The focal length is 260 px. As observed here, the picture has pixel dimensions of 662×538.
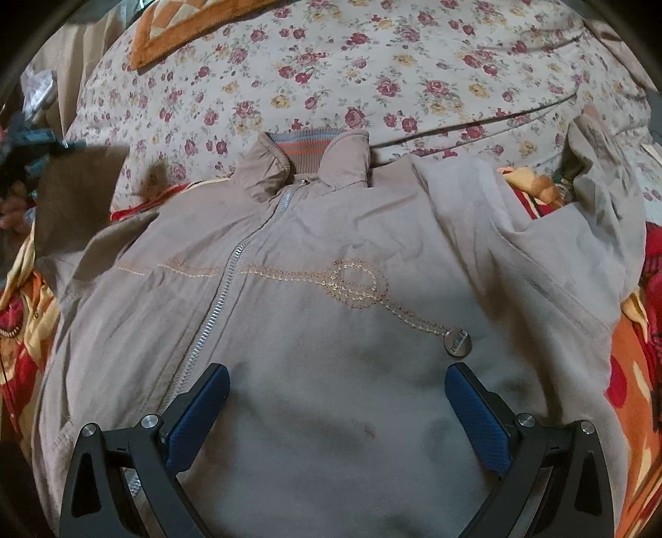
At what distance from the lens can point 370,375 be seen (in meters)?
0.108

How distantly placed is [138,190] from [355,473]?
0.557 metres

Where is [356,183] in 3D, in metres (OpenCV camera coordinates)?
(0.021, -0.100, 0.217)

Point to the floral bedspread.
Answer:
(413, 62)

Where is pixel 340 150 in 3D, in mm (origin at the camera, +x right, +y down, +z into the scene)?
(7, -141, 226)

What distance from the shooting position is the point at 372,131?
0.862 feet

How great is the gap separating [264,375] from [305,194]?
179 millimetres

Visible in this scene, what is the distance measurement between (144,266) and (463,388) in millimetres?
243

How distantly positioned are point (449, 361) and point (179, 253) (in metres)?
0.211

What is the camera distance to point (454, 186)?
146mm

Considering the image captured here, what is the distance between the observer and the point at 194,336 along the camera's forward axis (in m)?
0.135

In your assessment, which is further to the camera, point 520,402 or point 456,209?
point 456,209

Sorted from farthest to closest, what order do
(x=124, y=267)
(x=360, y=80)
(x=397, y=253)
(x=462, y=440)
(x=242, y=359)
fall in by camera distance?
(x=360, y=80) > (x=124, y=267) > (x=397, y=253) > (x=242, y=359) > (x=462, y=440)

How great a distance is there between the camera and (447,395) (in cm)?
9.7

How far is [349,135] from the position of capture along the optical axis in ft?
0.743

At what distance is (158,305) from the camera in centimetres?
14.8

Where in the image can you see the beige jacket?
(331,331)

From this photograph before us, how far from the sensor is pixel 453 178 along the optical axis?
15.1cm

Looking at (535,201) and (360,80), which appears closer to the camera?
(535,201)
